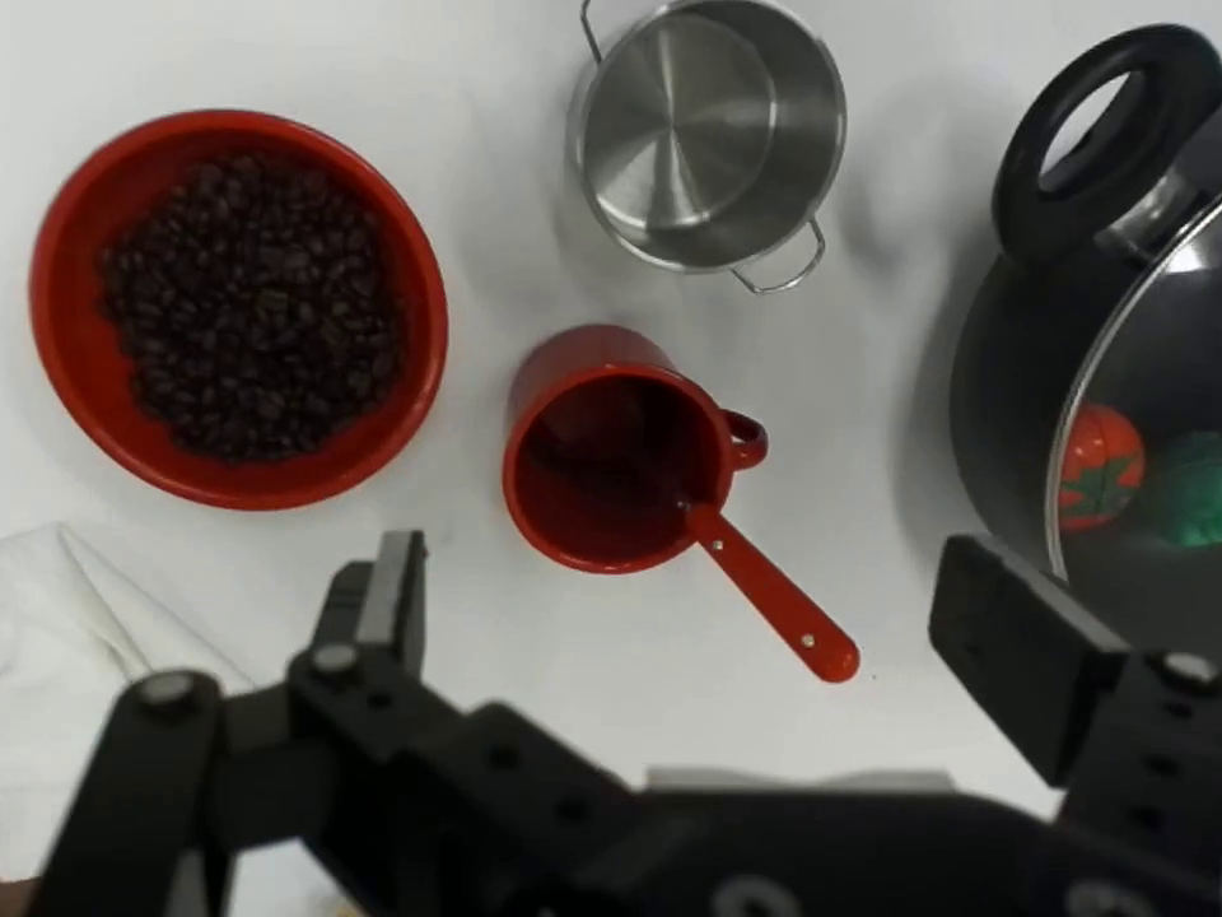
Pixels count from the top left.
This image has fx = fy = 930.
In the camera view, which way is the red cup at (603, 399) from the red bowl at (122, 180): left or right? Right
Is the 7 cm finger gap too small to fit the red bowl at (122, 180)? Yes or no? Yes
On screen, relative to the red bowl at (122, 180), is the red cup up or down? Down
